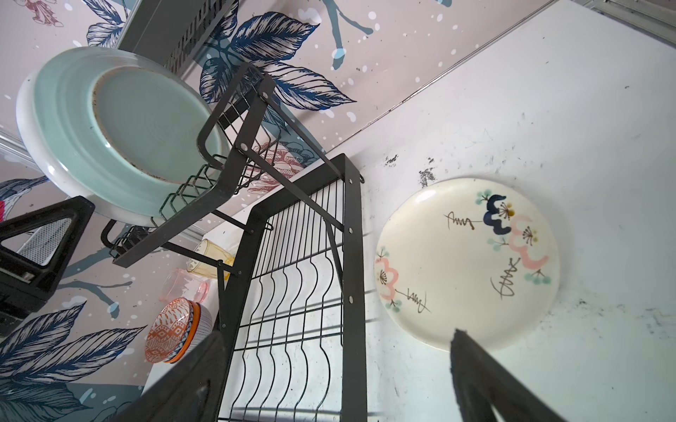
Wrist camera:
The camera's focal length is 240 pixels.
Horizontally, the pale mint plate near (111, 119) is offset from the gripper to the left.
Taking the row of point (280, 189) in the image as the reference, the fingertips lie below it.
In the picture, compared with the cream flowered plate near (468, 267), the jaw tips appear lower.
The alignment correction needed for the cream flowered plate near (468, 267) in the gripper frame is 15.5 cm to the right and 9.5 cm down.
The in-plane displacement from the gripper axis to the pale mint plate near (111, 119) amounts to 22.1 cm to the left and 5.5 cm up.
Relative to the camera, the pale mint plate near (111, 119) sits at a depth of 23.4 cm.
